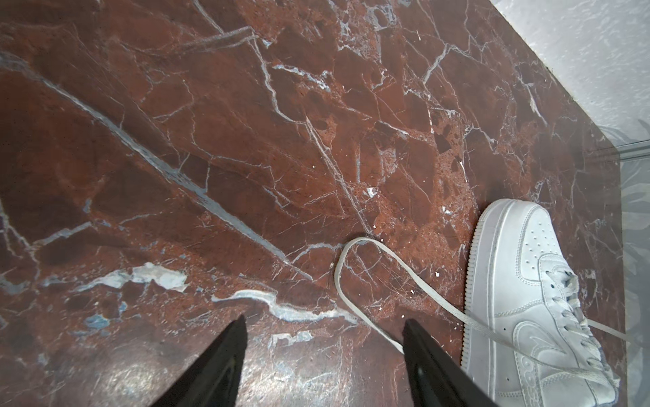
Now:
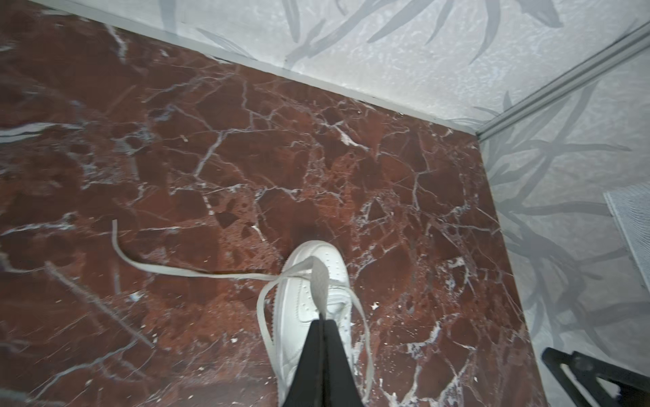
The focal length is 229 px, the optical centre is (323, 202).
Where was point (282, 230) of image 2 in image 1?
[480, 178]
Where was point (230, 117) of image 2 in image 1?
[454, 31]
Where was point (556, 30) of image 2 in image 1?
out of view
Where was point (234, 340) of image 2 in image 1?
[437, 274]
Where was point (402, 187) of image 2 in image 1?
[565, 178]
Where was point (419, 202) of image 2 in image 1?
[574, 200]
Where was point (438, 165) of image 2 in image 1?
[591, 168]
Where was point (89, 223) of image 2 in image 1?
[341, 92]
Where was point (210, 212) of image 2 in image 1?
[431, 130]
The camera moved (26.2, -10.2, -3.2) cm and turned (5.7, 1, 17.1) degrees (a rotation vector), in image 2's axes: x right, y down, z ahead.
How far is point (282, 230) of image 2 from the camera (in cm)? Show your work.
In image 1: (480, 178)
Lens distortion: small
Without the rotation = (480, 178) rotated by (-5.7, -1, -17.1) degrees = (462, 157)
Shift in x = 462 - 282 = 180 px
Pixels from centre = 462 - 323 = 139 px
Depth = (focal length * move right - pixels from centre * move ahead) / shift = (229 * 26.2 - 139 * (-3.2)) / 180 = (5999.8 - (-444.8)) / 180 = 6444.6 / 180 = 35.8 cm
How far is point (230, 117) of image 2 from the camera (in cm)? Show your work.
In image 1: (454, 31)
Lens distortion: small, but non-square pixels can throw off triangulation
Depth ≈ 37.6 cm
